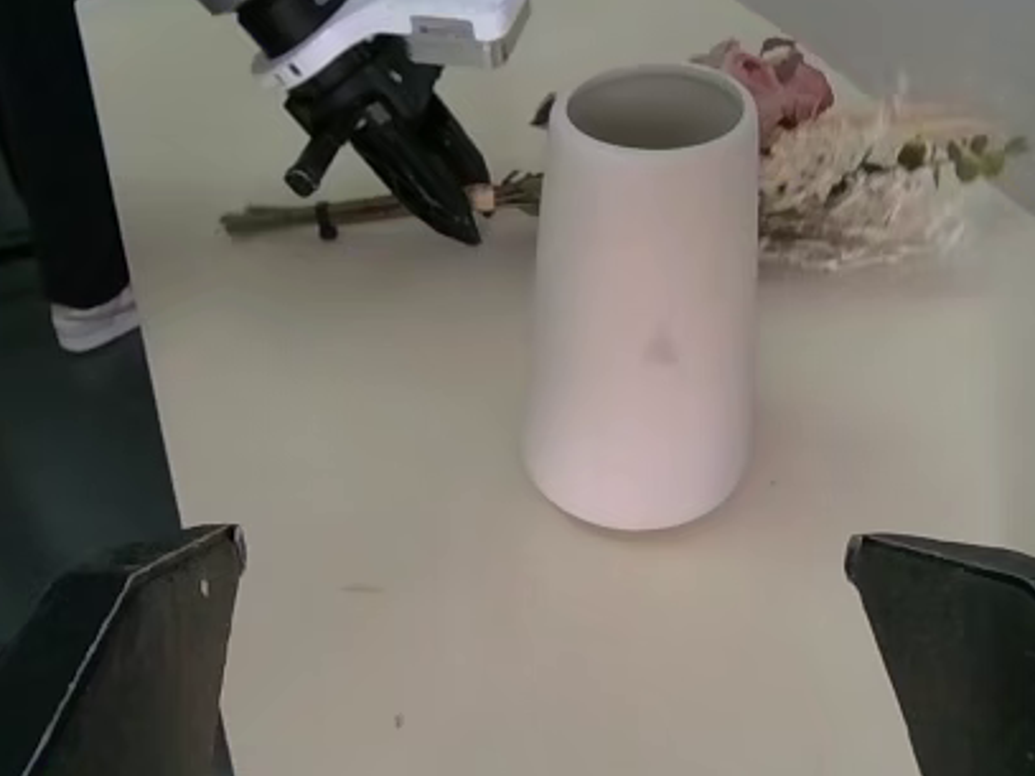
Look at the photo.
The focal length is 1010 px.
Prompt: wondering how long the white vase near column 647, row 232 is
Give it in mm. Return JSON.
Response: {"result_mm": 145}

